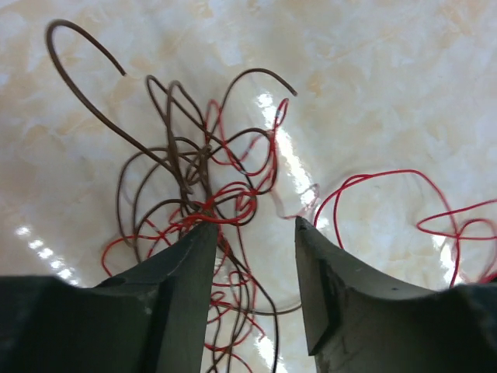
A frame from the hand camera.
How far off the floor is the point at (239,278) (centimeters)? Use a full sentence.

Measured up from the floor, the point at (239,278) is at 0.0 cm.

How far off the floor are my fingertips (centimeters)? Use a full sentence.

The tool tip's height over the floor is 3.9 cm.

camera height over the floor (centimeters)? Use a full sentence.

The camera is 17.9 cm above the floor.

